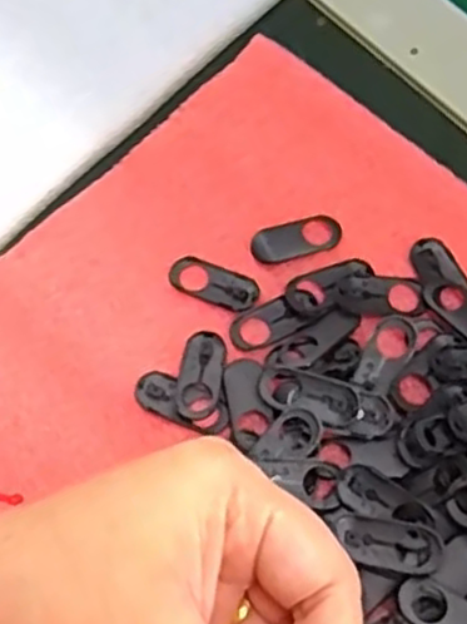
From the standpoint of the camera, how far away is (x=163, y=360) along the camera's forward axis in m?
0.293

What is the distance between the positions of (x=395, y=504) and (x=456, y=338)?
6.0 cm

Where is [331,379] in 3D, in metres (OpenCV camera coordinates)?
(0.031, 0.021, 0.280)

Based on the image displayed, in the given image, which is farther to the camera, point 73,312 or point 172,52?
point 172,52

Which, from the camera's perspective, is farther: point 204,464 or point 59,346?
point 59,346

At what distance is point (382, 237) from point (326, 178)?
3.0 centimetres

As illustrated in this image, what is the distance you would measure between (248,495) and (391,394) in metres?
0.087

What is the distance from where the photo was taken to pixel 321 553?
0.695 feet

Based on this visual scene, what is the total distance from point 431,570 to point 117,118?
0.196m

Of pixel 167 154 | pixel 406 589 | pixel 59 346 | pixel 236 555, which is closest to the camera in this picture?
pixel 236 555

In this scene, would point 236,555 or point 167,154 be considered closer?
point 236,555

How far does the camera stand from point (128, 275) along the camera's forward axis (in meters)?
0.307

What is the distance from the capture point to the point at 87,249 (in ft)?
1.026

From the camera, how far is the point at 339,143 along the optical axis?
1.070 ft

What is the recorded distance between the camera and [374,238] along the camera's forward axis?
30.9 cm

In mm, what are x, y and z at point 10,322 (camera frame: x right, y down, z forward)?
(-77, 3, 303)

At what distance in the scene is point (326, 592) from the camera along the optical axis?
210 mm

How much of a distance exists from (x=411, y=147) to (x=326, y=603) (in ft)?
0.592

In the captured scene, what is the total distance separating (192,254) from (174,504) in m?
0.120

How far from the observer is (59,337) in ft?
0.986

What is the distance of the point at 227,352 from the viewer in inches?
11.54

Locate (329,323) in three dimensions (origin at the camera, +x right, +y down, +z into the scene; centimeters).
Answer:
(3.2, 0.4, 29.4)

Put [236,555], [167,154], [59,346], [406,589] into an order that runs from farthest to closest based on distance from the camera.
[167,154], [59,346], [406,589], [236,555]
